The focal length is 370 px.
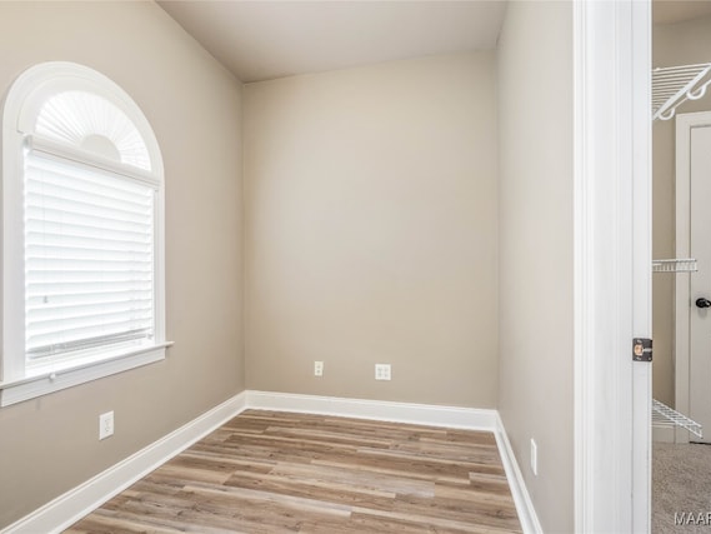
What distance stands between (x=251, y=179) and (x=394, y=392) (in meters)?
2.14

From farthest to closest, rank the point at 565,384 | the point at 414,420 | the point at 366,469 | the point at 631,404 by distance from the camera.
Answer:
the point at 414,420 > the point at 366,469 > the point at 565,384 > the point at 631,404

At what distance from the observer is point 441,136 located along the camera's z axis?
9.16 feet

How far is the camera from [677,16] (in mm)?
2430

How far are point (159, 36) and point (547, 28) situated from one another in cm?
221

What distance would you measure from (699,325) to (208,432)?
3.46 m

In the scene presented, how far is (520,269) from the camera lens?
1946 millimetres

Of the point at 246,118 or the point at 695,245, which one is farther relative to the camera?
the point at 246,118

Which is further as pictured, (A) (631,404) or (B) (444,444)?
(B) (444,444)

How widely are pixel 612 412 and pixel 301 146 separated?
2733mm

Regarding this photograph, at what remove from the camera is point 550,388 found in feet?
4.56

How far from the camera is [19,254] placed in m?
1.54

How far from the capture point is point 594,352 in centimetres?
104

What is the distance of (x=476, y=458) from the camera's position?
2.33 meters

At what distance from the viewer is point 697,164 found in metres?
2.40

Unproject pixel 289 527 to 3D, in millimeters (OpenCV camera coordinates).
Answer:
(-310, 1213, 1713)

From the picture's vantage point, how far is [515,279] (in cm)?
208

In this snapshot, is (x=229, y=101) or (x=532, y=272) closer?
(x=532, y=272)

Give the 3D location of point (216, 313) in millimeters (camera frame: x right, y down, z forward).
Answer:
(-1072, 357, 2834)

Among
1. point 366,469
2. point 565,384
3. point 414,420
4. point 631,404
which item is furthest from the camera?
point 414,420

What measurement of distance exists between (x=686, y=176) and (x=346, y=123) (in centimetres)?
238

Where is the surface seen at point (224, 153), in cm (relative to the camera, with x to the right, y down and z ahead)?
(-105, -91, 293)

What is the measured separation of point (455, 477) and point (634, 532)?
1.19m
